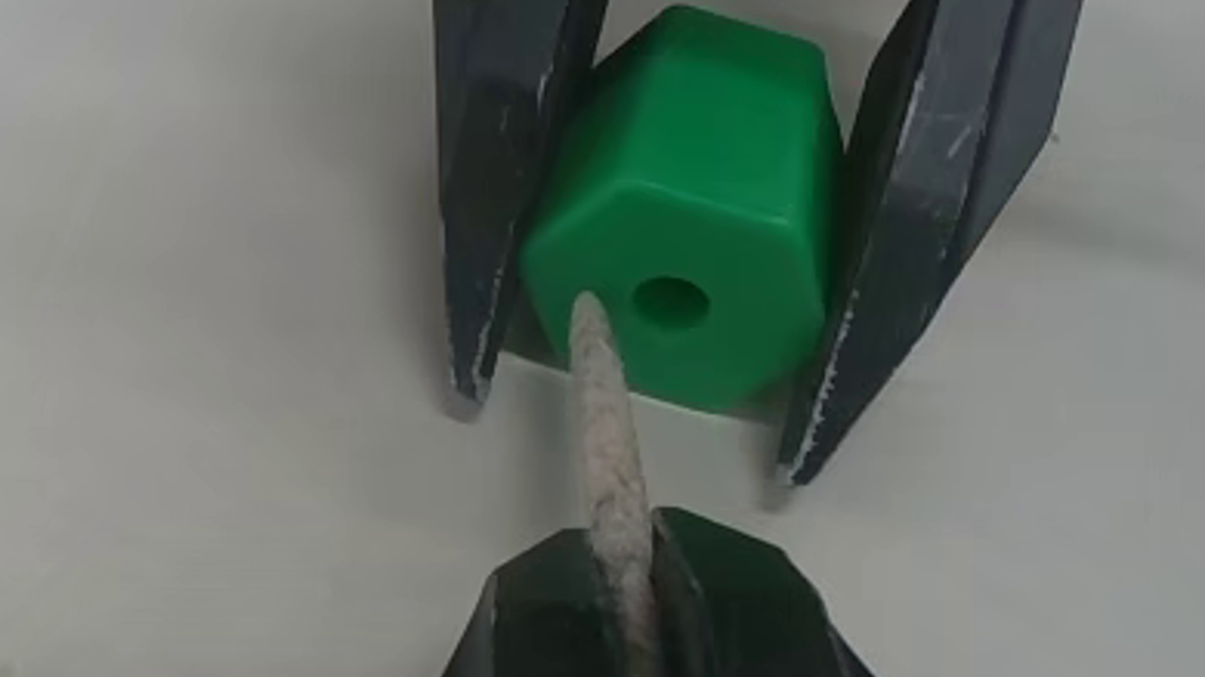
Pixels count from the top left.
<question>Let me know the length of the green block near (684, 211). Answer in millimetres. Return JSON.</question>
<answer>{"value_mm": 41}</answer>
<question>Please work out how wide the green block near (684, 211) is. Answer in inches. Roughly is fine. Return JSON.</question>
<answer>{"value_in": 1}</answer>
